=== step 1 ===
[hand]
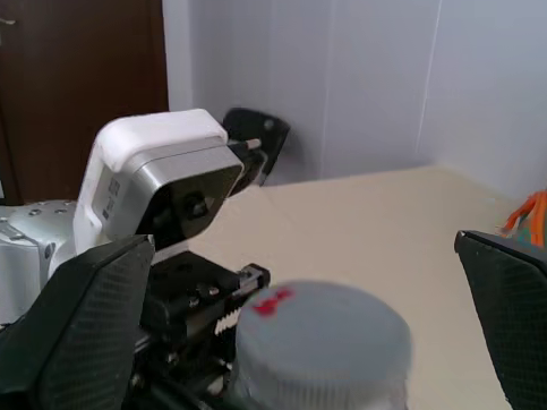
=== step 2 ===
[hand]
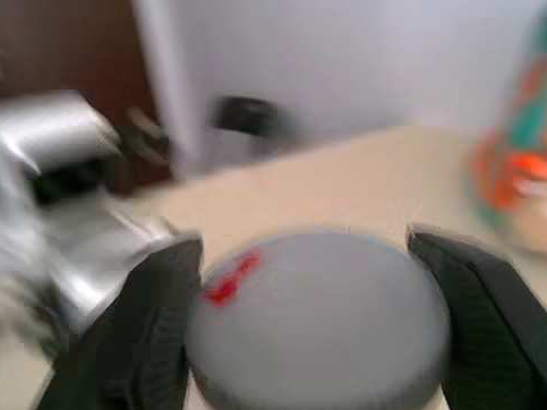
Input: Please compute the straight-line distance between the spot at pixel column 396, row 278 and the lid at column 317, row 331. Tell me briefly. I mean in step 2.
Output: They're about 2.0 centimetres apart.
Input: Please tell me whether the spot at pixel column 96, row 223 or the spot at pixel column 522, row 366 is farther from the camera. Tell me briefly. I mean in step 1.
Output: The spot at pixel column 96, row 223 is further.
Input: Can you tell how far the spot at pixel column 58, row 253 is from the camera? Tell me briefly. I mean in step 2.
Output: Around 21.2 centimetres.
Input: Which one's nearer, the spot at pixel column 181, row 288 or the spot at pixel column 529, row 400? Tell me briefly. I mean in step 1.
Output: The spot at pixel column 529, row 400.
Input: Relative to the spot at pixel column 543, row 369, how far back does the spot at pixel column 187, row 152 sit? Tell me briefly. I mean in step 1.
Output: By about 6.9 centimetres.
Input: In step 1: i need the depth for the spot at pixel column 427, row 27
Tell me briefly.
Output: The depth is 84.5 centimetres.
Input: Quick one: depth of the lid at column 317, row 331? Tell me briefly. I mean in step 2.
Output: 7.6 centimetres from the camera.
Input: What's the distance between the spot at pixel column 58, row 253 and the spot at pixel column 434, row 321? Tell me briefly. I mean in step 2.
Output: roughly 18.9 centimetres
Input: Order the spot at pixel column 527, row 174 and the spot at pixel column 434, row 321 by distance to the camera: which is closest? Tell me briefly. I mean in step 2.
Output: The nearer one is the spot at pixel column 434, row 321.
